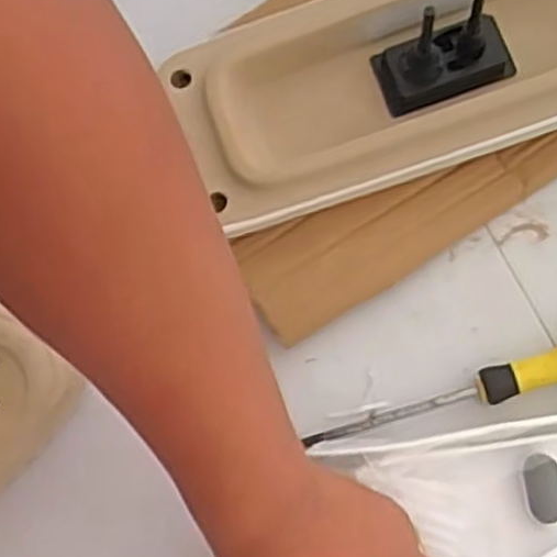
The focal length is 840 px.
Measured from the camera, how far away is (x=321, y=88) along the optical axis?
1.646 ft

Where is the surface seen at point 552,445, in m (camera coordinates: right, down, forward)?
(0.146, 0.089, 0.450)

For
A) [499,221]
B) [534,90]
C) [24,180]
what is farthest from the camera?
[499,221]

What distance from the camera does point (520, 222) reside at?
50.4cm

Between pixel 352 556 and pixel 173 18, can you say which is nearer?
pixel 352 556

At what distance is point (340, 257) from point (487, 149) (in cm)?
10.7

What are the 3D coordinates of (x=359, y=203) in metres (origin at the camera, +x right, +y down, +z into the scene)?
(0.048, -0.044, 0.500)

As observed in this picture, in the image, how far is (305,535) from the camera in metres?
0.362

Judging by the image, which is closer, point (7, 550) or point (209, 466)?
point (209, 466)

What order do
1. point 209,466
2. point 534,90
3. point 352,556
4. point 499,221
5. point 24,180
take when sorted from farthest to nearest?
1. point 499,221
2. point 534,90
3. point 352,556
4. point 209,466
5. point 24,180

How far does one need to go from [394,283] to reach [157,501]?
19.0 centimetres

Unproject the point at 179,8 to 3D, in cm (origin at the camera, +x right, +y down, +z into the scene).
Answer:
(-6.4, -17.6, 54.8)

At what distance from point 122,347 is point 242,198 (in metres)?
0.215

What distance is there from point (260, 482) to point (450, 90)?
26.8 centimetres

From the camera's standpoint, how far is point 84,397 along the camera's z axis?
0.512 m

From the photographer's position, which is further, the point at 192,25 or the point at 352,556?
the point at 192,25

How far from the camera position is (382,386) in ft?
1.637

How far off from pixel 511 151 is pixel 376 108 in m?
0.084

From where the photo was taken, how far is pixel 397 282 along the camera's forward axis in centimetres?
50.2

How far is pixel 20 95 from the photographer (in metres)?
0.200

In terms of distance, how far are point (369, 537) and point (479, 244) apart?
0.199 metres

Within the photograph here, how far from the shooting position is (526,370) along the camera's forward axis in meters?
0.474

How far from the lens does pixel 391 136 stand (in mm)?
463
